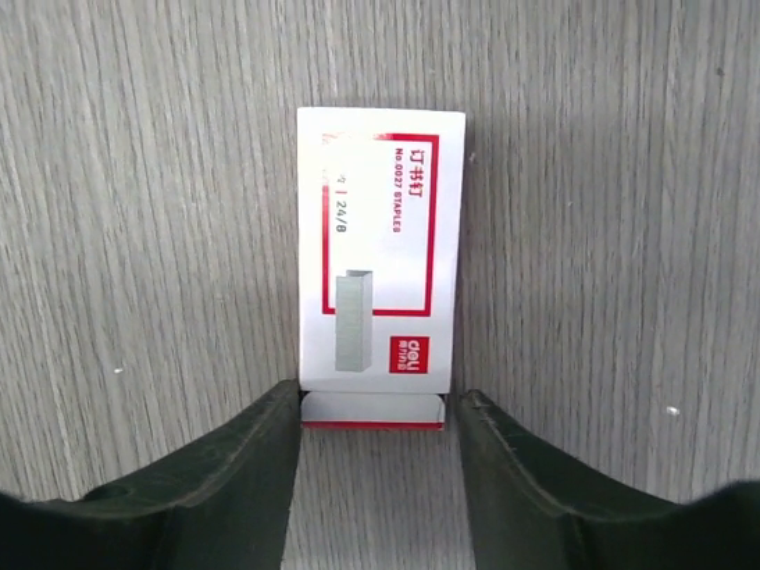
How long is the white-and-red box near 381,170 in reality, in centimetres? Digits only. 7.7
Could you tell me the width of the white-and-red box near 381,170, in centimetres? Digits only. 3.7
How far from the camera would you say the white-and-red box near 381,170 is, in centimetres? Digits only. 12.4
